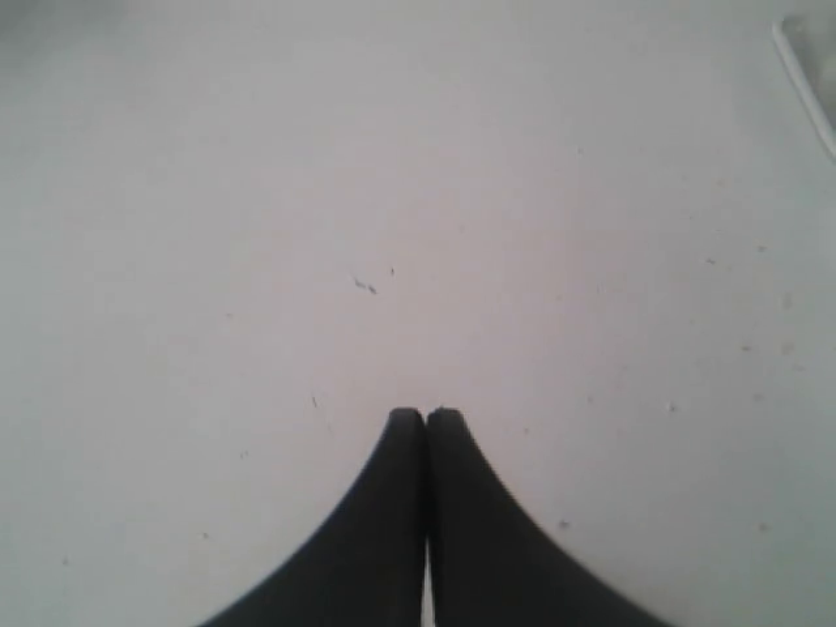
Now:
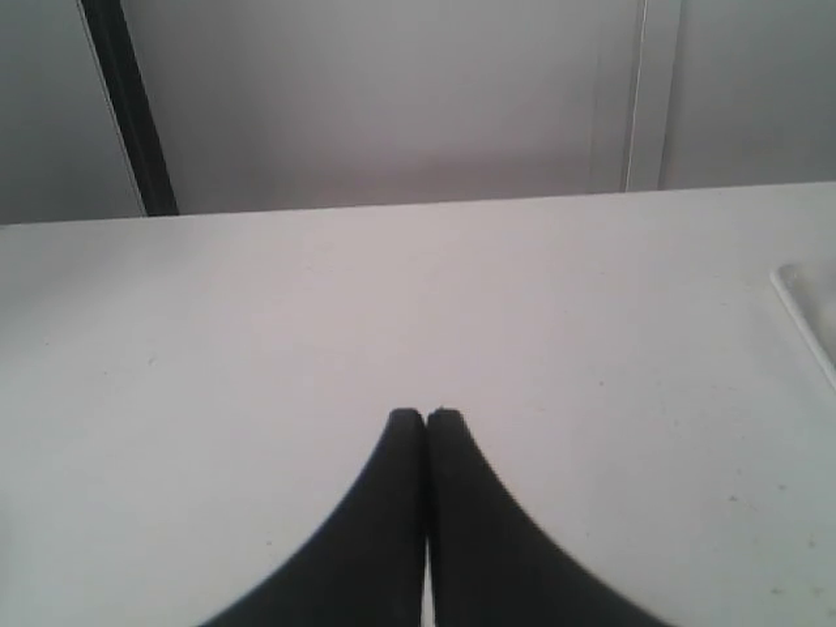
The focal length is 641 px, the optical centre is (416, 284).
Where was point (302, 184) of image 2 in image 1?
out of view
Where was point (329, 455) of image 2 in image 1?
[289, 226]
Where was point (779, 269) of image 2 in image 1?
[781, 23]
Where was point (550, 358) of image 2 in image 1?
[526, 126]
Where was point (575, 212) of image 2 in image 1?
out of view
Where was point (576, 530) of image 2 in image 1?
[545, 289]
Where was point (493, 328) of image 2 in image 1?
[464, 96]
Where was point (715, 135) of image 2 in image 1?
out of view
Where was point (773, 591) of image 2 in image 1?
[740, 336]
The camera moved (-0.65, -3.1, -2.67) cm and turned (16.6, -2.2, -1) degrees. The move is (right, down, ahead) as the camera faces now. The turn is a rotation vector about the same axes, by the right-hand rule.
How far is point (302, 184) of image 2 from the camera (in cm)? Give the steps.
Match in image 1: out of view, so can't triangulate
Depth by eye ≈ 92.5 cm
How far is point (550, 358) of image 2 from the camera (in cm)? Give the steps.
Match in image 1: (526, 126)
Lens distortion: small
With the camera's turn undone = (526, 126) rotated by (-16.6, 2.2, 1) degrees = (549, 316)
Parallax in y = 316 − 358 = -42 px
Pixels from centre = 316 − 284 = 32 px
Depth = (focal length × move down − pixels from centre × move ahead) / parallax = (641 × (-3.1) − 32 × (-2.67)) / (-42) = (-1987.1 − (-85.44)) / (-42) = -1901.66 / (-42) = 45.3 cm
